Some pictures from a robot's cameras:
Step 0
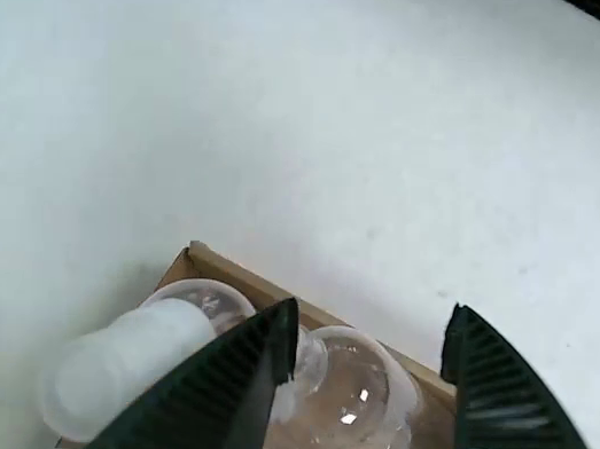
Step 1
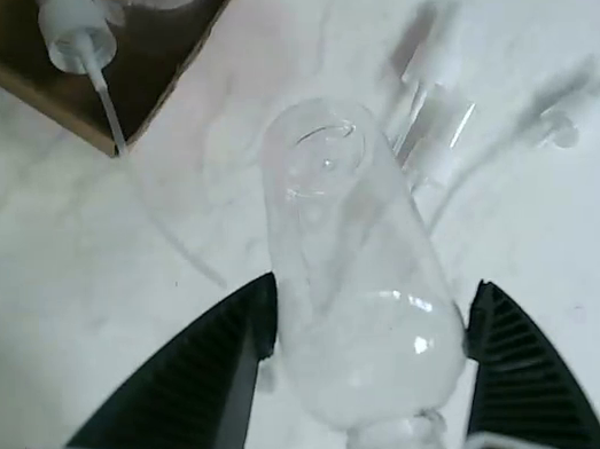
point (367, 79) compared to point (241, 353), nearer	Point (241, 353).
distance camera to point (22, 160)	24.3 cm.
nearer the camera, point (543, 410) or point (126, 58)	Point (543, 410).
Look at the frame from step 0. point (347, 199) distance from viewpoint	28.1 cm.
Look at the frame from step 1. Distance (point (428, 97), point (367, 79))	3.5 cm.
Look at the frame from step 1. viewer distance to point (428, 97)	27.8 cm.
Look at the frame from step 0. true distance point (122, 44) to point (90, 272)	13.4 cm.
